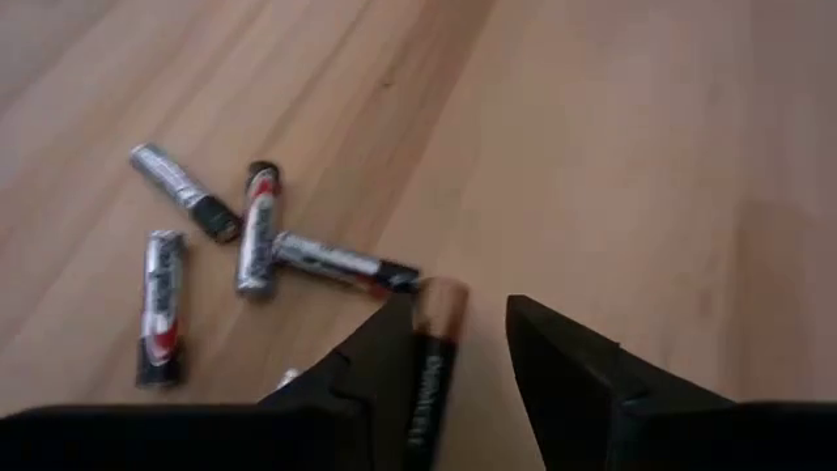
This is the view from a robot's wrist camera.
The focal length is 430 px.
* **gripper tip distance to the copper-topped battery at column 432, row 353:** 13 millimeters
